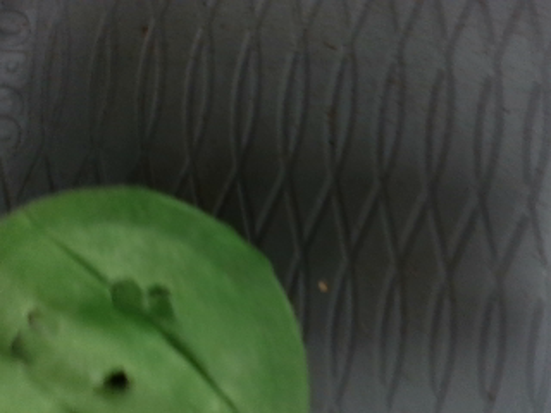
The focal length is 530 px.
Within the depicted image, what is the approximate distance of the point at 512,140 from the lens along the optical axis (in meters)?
0.109

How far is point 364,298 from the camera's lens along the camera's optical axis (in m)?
0.108

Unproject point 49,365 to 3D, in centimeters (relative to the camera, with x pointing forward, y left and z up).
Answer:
(7.1, 3.1, -2.1)

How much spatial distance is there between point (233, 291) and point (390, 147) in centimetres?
5.3

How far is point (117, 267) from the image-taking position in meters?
0.071

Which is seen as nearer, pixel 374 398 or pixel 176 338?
pixel 176 338

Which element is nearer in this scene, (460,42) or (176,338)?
(176,338)

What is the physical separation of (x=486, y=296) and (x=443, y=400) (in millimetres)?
23

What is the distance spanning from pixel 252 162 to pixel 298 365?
0.049 meters

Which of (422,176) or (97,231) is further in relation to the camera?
(422,176)

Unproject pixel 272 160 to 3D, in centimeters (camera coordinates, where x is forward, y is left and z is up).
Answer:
(10.9, 0.2, 0.9)

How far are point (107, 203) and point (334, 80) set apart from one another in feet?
0.189

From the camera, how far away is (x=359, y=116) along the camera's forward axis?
0.358ft

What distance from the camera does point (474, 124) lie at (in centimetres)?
10.9

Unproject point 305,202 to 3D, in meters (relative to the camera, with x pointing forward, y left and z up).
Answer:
(0.109, -0.004, 0.001)

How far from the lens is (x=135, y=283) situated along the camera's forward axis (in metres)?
0.072

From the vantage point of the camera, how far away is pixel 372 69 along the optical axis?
0.358 feet

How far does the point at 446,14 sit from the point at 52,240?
0.087 metres

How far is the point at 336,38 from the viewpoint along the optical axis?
0.109m

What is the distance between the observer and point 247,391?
7.1cm

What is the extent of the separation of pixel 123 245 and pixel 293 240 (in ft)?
0.146
